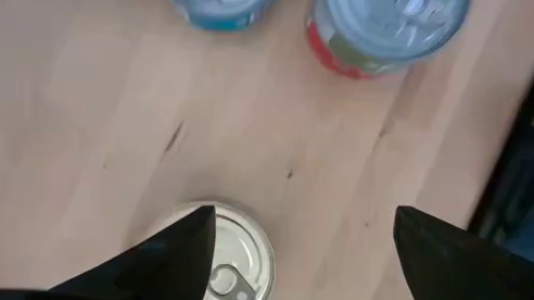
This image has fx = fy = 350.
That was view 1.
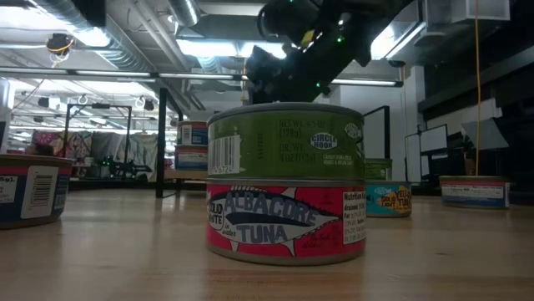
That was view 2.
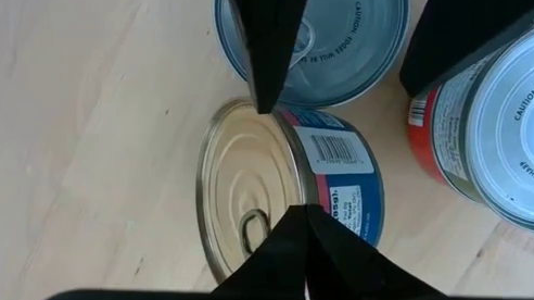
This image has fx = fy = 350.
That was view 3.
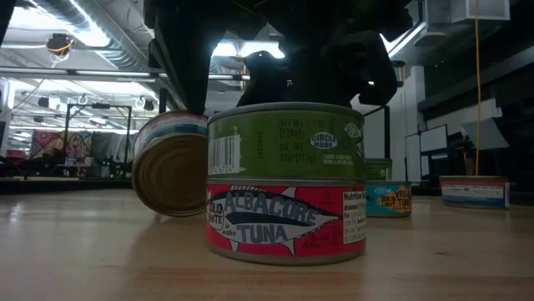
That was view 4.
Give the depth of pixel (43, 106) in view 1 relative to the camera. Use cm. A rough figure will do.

25

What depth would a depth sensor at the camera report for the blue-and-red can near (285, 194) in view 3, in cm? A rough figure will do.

12

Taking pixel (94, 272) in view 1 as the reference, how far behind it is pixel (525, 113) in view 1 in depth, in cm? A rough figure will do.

20

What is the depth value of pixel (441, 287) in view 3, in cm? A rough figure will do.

22

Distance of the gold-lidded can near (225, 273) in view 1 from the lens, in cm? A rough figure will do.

22

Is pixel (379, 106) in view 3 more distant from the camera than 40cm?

no

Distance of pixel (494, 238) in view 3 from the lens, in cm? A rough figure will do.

21

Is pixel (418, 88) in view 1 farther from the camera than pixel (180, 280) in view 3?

yes

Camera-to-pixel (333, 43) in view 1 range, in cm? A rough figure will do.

22

